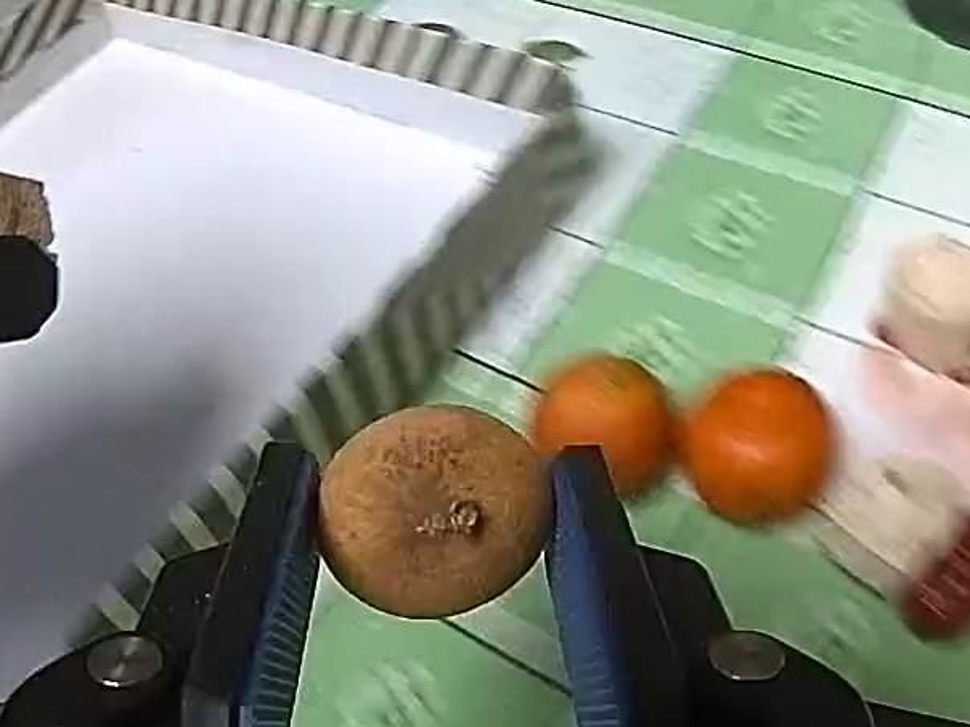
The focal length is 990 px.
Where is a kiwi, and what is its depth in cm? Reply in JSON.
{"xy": [439, 501], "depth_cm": 11.1}
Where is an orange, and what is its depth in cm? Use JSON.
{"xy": [760, 435], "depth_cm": 18.2}
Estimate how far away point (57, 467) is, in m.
0.237
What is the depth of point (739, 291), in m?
0.239
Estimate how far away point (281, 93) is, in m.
0.336
